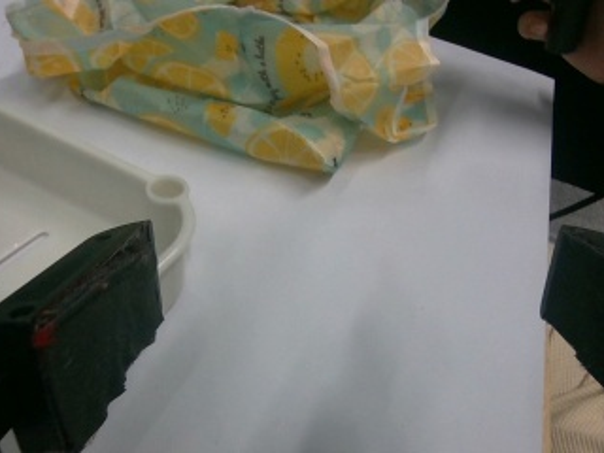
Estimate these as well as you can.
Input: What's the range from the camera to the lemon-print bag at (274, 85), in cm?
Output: 23.8 cm
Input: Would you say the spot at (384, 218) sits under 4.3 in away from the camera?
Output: no
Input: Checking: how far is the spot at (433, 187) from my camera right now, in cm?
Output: 25.7 cm
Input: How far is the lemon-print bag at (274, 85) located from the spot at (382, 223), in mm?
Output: 101 mm
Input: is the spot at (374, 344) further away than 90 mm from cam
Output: yes
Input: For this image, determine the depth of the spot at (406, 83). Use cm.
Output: 23.0 cm
